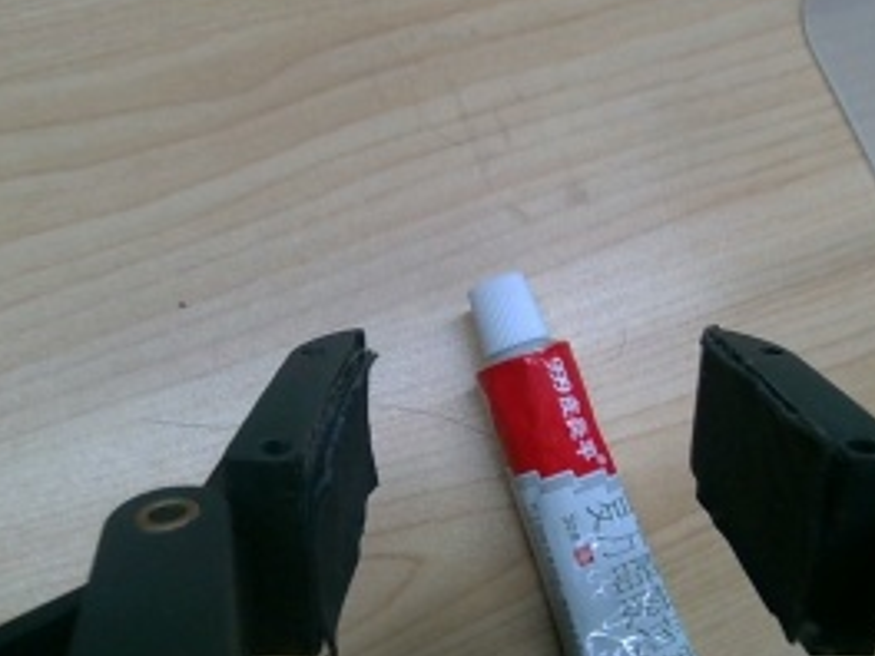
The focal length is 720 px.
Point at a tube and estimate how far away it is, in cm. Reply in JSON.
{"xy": [568, 528], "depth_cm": 14.6}
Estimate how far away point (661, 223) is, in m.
0.183
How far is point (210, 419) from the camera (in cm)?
16.0
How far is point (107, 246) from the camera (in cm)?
16.7
